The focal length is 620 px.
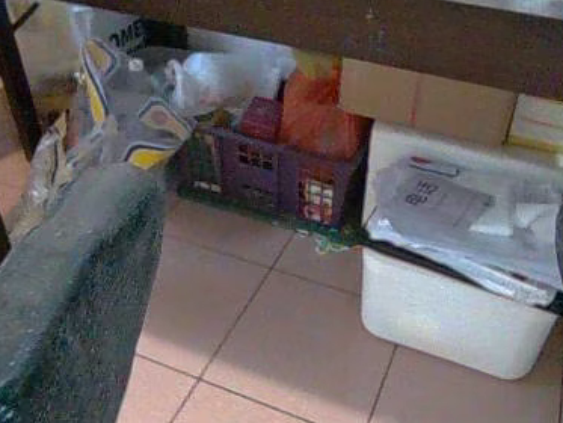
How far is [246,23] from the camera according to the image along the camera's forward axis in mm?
571

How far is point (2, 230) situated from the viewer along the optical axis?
3.621 feet

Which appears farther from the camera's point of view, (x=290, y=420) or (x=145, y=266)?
(x=290, y=420)

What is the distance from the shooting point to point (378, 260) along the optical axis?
0.946 meters

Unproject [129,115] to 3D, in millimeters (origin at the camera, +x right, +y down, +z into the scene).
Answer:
(-290, -185, 1193)

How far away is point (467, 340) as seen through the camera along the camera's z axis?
971 millimetres

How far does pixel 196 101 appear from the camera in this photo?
1.252 metres

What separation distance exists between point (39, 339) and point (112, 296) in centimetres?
1.6

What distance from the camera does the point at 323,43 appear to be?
552mm

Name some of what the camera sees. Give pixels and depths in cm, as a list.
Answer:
- basket (276, 171): 125.2 cm

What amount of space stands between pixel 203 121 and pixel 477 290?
0.662 metres

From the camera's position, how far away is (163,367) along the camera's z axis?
1.039 meters

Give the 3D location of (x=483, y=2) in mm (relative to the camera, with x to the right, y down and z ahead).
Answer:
(151, -156, 442)

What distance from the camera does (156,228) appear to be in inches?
3.89

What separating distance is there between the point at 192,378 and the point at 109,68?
596 millimetres

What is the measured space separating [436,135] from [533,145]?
0.166m

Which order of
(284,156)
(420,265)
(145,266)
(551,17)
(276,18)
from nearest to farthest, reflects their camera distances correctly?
(145,266) < (551,17) < (276,18) < (420,265) < (284,156)

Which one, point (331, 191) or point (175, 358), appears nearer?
point (175, 358)
